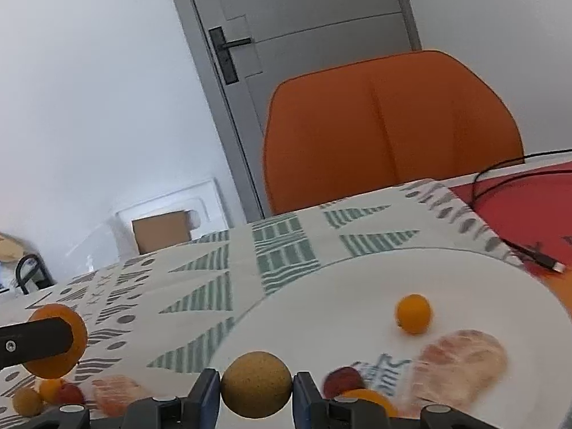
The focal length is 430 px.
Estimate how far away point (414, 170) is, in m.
0.73
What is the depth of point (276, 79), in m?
1.52
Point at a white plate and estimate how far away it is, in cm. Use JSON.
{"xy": [331, 319], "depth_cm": 28.6}
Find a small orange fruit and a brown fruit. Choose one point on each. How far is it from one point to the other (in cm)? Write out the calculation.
Small orange fruit: pixel (413, 311), depth ≈ 25.5 cm
Brown fruit: pixel (257, 378), depth ≈ 12.6 cm
Difference across the image ≈ 9.7 cm
Depth difference = 25.5 - 12.6 = 12.9 cm
Straight-line distance = sqrt(difference across the image^2 + depth difference^2) = sqrt(9.7^2 + 12.9^2) = 16.1 cm
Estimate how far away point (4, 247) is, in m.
1.71
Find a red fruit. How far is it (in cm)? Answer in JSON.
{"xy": [343, 378], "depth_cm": 22.0}
